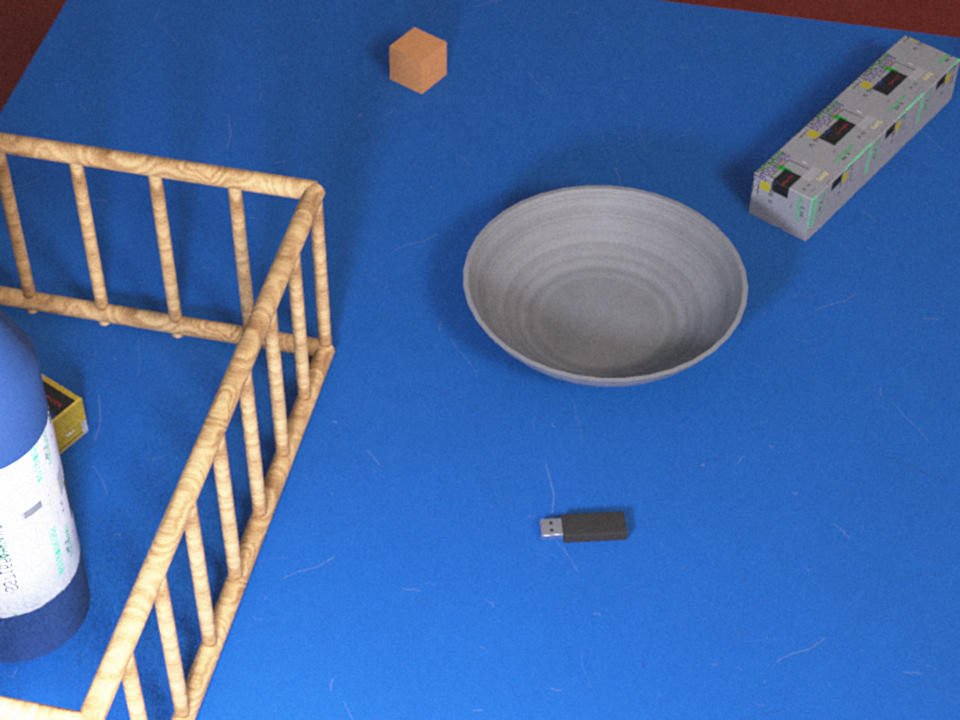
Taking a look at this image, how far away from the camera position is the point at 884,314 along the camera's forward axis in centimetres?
121.3

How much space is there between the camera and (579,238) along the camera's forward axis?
1.237m

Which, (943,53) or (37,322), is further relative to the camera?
(943,53)

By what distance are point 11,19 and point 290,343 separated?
1399 millimetres

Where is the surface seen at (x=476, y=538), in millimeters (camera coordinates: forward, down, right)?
(1085, 101, -2)

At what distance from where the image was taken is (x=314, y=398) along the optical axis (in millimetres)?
1144

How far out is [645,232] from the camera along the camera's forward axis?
123.4 cm

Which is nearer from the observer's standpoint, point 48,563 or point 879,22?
point 48,563

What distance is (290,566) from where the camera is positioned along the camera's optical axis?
1.070m

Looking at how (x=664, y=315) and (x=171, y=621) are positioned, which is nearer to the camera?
(x=171, y=621)

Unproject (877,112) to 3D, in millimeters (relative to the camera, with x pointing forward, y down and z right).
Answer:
(1295, -166, 267)

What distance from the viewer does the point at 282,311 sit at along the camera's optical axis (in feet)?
3.968

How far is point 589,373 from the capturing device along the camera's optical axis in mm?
1168

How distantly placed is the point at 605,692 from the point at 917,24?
5.301ft

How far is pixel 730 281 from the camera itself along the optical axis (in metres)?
1.188

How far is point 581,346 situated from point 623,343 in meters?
0.026

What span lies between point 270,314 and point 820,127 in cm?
45.3
